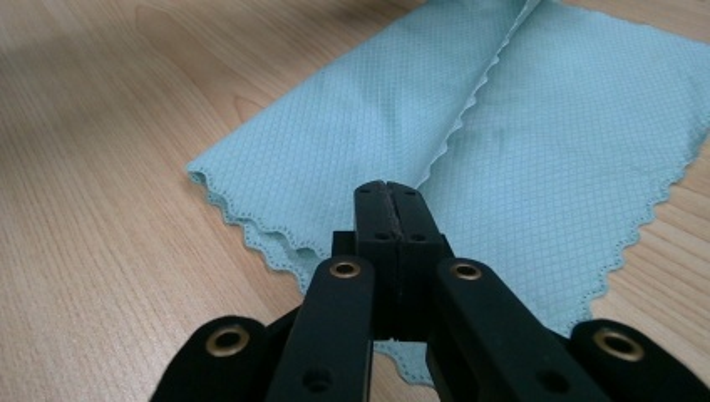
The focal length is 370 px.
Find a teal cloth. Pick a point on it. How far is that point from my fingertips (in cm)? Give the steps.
Where the fingertips would meet: at (383, 222), depth ≈ 11.2 cm
Teal cloth: at (523, 106), depth ≈ 17.5 cm
Forward = object depth − fingertip depth = 17.5 − 11.2 = 6.3 cm
Right of the fingertips ≈ 7.3 cm
Down from the fingertips ≈ -5.2 cm
Distance = √(forward² + right² + down²) = √(6.3² + 7.3² + (-5.2)²) = 11.0 cm
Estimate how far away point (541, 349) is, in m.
0.052
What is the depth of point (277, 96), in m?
0.185
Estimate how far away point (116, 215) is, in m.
0.142
